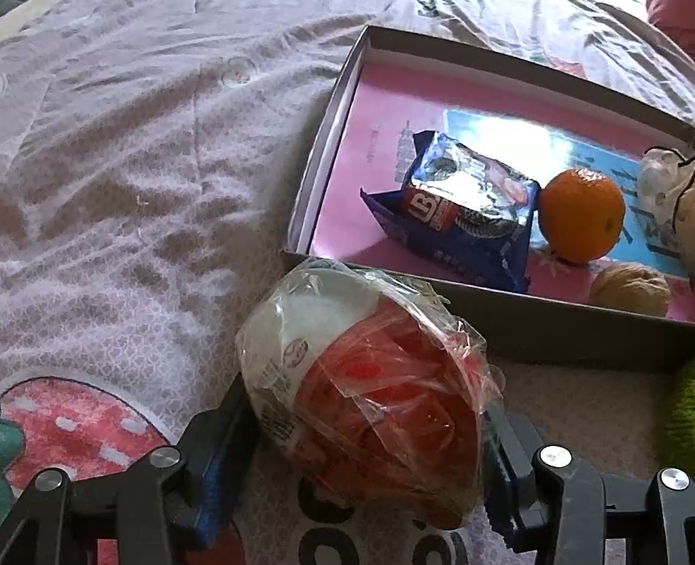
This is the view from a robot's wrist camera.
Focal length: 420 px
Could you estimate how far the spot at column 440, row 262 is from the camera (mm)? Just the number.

155

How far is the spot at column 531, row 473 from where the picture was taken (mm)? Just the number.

67

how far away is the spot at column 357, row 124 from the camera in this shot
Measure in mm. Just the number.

219

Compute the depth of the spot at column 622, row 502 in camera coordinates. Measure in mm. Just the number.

59

